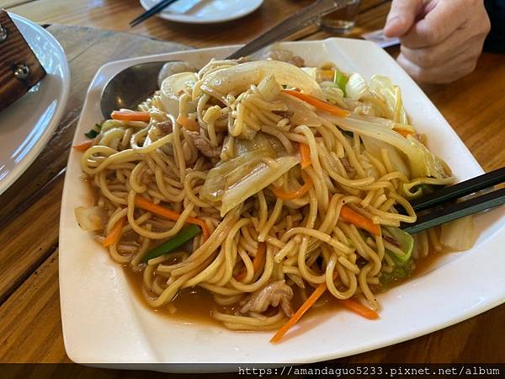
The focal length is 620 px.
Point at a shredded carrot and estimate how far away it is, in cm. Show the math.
Position in the image: (170, 214)
Edges: (135, 200), (209, 232)
Size in pixels = sqrt((209 - 135)^2 + (232 - 200)^2) = 81 px
Actual size ≈ 4.7 cm
Depth = focal length * actual size / size in pixels = 620 * 4.7 / 81 = 36.0 cm
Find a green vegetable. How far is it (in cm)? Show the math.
Position in the image: (172, 242)
Edges: (141, 261), (199, 227)
Size in pixels = sqrt((199 - 141)^2 + (261 - 227)^2) = 67 px
Actual size ≈ 3.7 cm
Depth = focal length * actual size / size in pixels = 620 * 3.7 / 67 = 34.2 cm
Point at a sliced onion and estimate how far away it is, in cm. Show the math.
Position in the image: (255, 76)
Edges: (194, 88), (310, 77)
Size in pixels = sqrt((310 - 194)^2 + (88 - 77)^2) = 117 px
Actual size ≈ 6.5 cm
Depth = focal length * actual size / size in pixels = 620 * 6.5 / 117 = 34.4 cm
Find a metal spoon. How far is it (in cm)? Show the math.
Position in the image: (130, 87)
Edges: (102, 108), (165, 61)
Size in pixels = sqrt((165 - 102)^2 + (108 - 61)^2) = 79 px
Actual size ≈ 5.5 cm
Depth = focal length * actual size / size in pixels = 620 * 5.5 / 79 = 43.2 cm
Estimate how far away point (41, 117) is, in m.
0.390
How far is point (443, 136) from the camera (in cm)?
38.2
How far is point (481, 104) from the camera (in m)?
0.449
